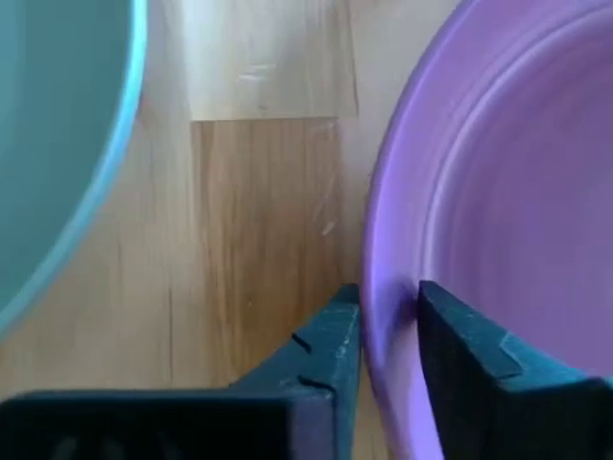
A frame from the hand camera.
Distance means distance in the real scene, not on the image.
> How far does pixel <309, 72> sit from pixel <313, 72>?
0.1 centimetres
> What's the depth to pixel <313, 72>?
11.2 centimetres
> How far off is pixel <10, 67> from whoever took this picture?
10.1 centimetres
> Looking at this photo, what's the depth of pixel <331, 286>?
11.1 centimetres
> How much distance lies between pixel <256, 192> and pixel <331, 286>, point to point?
3.2 centimetres
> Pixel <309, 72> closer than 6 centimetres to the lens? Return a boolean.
False
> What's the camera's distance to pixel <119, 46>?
9.3 centimetres
